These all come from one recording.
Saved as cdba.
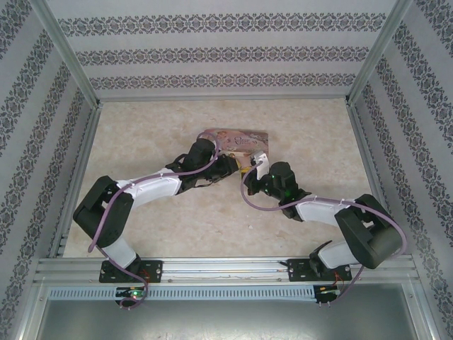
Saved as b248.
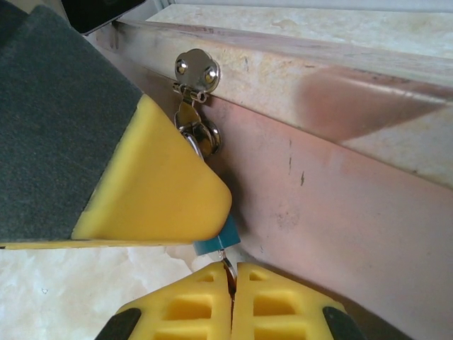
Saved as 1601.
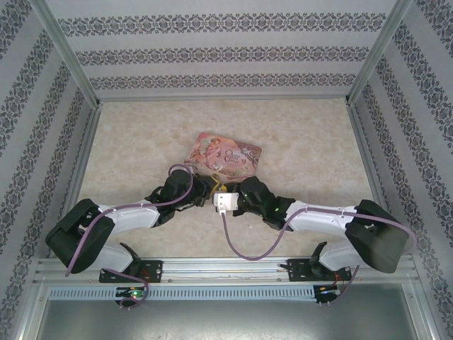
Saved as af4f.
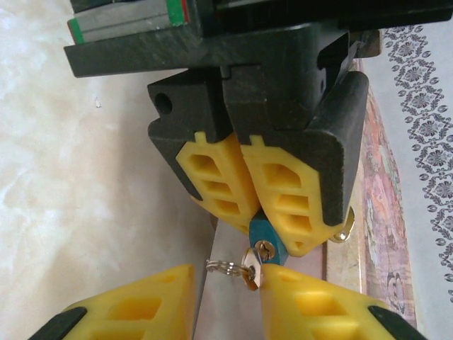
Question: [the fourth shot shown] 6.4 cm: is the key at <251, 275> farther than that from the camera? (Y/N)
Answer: Y

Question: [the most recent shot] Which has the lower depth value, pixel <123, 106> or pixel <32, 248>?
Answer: Pixel <32, 248>

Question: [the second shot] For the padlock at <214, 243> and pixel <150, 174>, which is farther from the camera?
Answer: The padlock at <214, 243>

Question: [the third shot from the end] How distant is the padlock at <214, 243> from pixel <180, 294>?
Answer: Approx. 1.8 cm

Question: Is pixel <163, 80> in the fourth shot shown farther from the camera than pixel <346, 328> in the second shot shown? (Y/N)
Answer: Y

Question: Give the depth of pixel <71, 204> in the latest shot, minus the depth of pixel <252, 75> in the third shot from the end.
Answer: 8.2 cm

